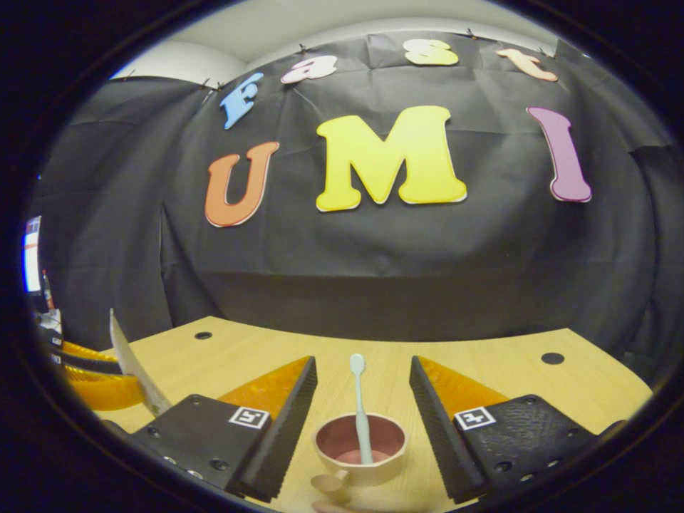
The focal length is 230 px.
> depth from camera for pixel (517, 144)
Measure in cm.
I'd estimate 40 cm.
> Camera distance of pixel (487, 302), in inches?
Maybe 17 in.
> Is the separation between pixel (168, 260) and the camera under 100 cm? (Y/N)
Y
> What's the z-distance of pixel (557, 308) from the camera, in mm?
The depth is 382 mm.
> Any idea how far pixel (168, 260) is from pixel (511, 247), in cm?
My estimate is 102 cm.
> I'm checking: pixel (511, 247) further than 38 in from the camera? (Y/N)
N
